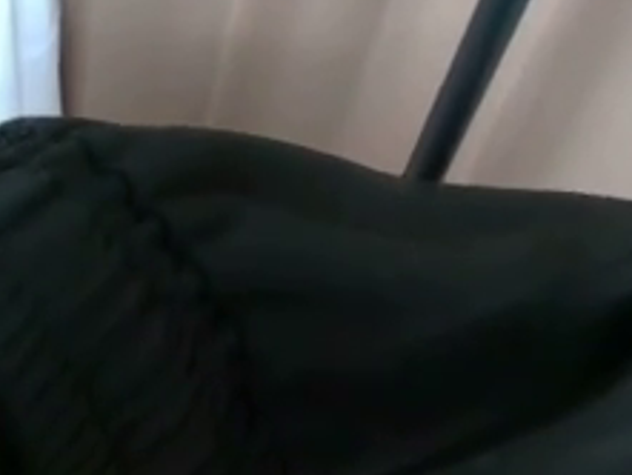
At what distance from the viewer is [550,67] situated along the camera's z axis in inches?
26.53

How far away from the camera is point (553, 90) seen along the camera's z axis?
683mm

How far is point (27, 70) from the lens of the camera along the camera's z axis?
2.113 ft

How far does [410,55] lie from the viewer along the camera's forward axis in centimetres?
66.4

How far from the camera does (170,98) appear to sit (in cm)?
75.3

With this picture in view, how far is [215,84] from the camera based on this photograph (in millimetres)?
770

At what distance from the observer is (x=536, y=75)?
2.238 ft

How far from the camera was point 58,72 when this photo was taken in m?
0.681

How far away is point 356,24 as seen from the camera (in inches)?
26.52
